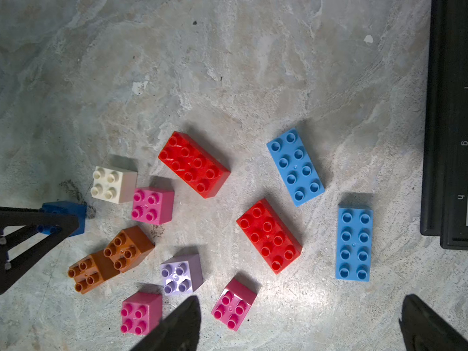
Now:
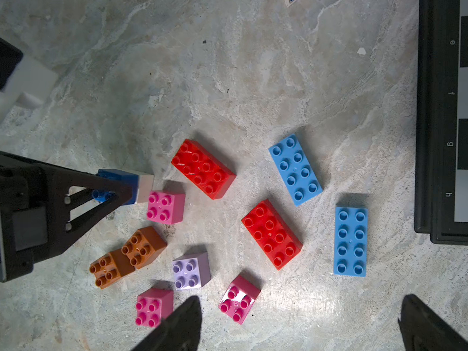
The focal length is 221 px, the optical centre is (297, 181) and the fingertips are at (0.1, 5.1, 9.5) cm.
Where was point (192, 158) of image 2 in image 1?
[182, 153]
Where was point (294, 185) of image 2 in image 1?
[294, 184]
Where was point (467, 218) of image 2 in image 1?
out of view
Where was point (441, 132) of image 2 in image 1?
[454, 130]
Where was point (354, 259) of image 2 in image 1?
[357, 263]
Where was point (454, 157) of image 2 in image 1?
out of view
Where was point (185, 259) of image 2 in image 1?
[175, 263]
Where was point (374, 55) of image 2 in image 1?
[382, 44]
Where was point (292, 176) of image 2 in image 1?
[292, 174]
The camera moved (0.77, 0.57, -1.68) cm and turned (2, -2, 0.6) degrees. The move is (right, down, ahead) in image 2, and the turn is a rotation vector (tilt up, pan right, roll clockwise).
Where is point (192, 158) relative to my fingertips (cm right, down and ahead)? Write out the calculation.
Same point in image 1: (182, 153)
Lens distortion: small
Corrected for the turn = (182, 153) rotated by (-2, 2, -0.6) degrees = (192, 162)
Parallax in y = 162 - 158 = 4 px, too small to triangulate
Estimated depth ≈ 23.3 cm
Right of the camera ≈ -11.2 cm
Down from the camera ≈ -2.2 cm
Offset = (right, down, depth) - fingertips = (-11.2, -2.2, 23.3) - (0.1, 5.1, 9.5) = (-11.3, -7.3, 13.8) cm
If I closed now, would that point be between the fingertips? no
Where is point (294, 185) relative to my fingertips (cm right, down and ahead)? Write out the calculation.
Same point in image 1: (294, 184)
Lens distortion: small
Corrected for the turn = (294, 184) rotated by (-2, 2, -0.6) degrees = (302, 192)
Parallax in x = 302 - 294 = 8 px, too small to triangulate
Estimated depth ≈ 22.1 cm
Right of the camera = (x - centre x) · depth / focal length = (294 - 297) · 22.1 / 221 = -0.3 cm
Down from the camera = (y - centre y) · depth / focal length = (185 - 181) · 22.1 / 221 = 0.4 cm
Offset = (right, down, depth) - fingertips = (-0.3, 0.4, 22.1) - (0.1, 5.1, 9.5) = (-0.4, -4.7, 12.6) cm
If I closed now, would that point be between the fingertips? no
